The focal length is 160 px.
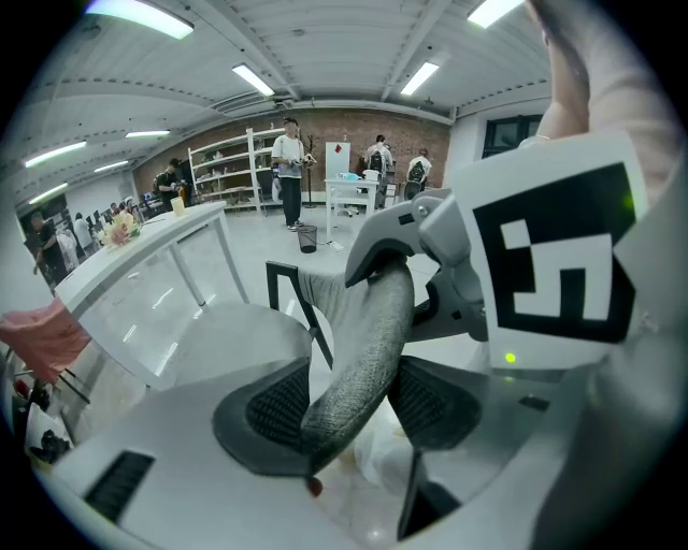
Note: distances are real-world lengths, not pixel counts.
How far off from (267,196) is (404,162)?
3659 millimetres

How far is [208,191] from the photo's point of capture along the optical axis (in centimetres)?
348.3

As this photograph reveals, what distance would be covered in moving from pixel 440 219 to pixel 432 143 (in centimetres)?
528.3

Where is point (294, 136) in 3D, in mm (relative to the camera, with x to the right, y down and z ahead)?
(-822, -2212, 2031)

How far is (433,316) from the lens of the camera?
4.68 inches

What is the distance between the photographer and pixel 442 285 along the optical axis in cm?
10.7

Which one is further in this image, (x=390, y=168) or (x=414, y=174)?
(x=390, y=168)

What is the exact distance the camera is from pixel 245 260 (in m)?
1.775

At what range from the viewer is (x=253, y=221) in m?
3.024

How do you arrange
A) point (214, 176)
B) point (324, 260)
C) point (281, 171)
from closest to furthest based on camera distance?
point (324, 260) < point (281, 171) < point (214, 176)

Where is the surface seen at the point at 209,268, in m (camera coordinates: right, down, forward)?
(-1.657, -0.100, 1.619)

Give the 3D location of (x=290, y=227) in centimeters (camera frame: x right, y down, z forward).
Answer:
(-96.9, -86.4, 269.8)

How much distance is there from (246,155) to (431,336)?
4898 millimetres

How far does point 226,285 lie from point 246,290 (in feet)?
1.859

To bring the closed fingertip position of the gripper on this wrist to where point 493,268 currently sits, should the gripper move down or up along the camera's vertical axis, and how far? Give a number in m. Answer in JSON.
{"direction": "up", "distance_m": 0.057}

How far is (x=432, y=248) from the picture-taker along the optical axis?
0.266ft

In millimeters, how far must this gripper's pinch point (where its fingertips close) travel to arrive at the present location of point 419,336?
65

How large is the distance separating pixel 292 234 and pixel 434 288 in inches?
101.41

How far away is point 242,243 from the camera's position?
2172 millimetres

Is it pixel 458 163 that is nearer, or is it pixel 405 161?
pixel 458 163

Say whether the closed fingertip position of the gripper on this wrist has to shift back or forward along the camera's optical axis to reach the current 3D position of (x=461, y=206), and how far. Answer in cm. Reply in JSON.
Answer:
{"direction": "back", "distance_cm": 4.6}

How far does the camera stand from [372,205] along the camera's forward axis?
182.1cm

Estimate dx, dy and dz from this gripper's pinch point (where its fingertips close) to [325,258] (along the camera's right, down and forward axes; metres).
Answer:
(-0.246, -0.259, 1.728)

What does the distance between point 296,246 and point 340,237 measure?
649 mm

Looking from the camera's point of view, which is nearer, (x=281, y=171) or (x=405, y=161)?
(x=281, y=171)

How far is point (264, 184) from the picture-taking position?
11.178 feet

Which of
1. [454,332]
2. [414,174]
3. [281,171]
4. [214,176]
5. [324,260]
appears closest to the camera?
[454,332]
